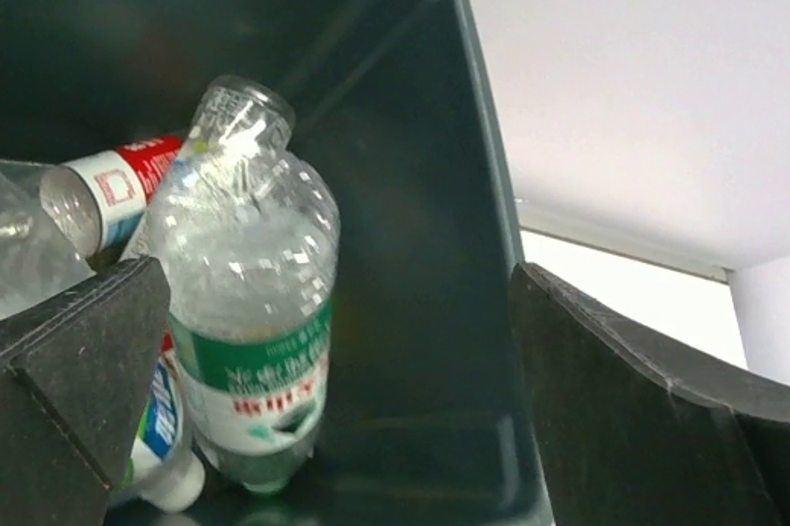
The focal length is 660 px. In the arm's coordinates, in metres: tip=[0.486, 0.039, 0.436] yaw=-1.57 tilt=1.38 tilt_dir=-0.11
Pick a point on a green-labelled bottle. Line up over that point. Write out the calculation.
Green-labelled bottle: pixel (253, 327)
Going straight down, the gripper lands at: (199, 356)
Error right in the picture: about 0.012 m
Error up in the picture: about 0.007 m
Picture right, in the arm's axes = (cos(yaw), sin(yaw)) = (cos(-1.57), sin(-1.57)) = (0.001, -1.000)
Picture up, in the arm's axes = (-sin(yaw), cos(yaw)) = (1.000, 0.001)
Move = error right * picture right + error up * picture up = 0.012 * (0.001, -1.000) + 0.007 * (1.000, 0.001) = (0.007, -0.012) m
Goal = tip + move = (0.486, 0.039) + (0.007, -0.012) = (0.493, 0.027) m
Distance to move = sqrt(0.007^2 + (-0.012)^2) = 0.014 m
Lined up before moving (within 0.02 m)? 0.014 < 0.02, so yes
